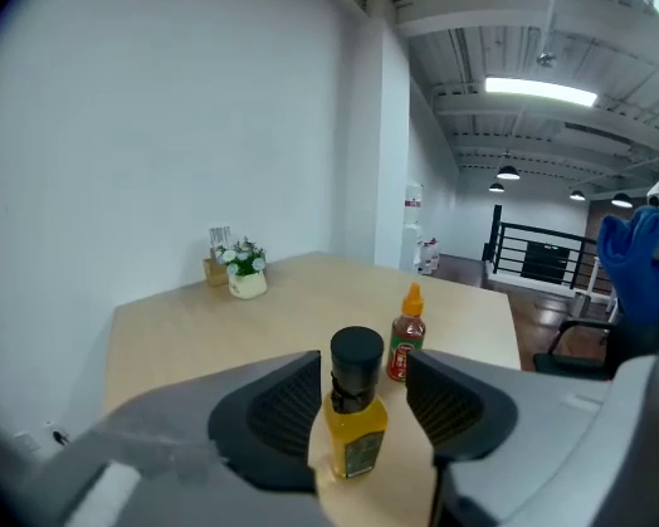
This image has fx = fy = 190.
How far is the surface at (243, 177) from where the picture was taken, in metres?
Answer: It's about 0.744 metres away.
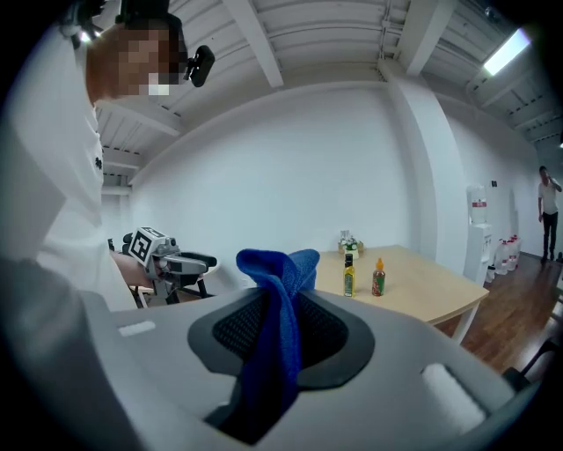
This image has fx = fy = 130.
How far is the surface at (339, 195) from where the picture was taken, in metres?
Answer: It's about 1.223 metres away.
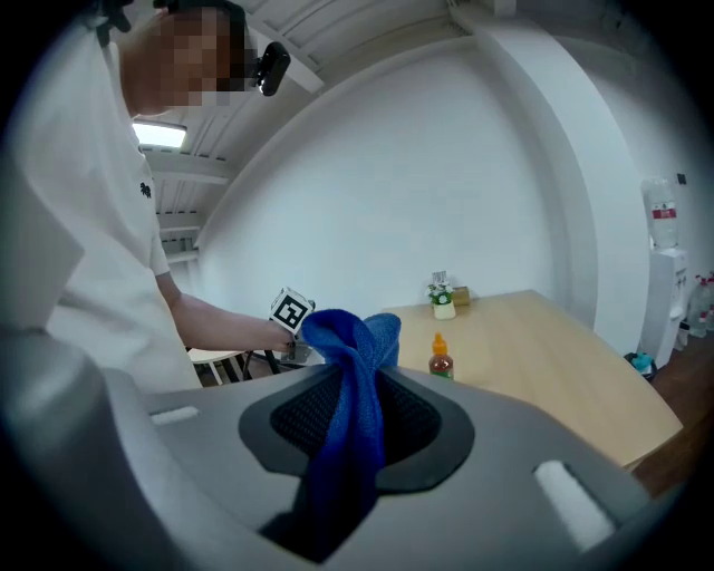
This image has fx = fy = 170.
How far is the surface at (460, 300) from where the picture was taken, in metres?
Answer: It's about 0.853 metres away.
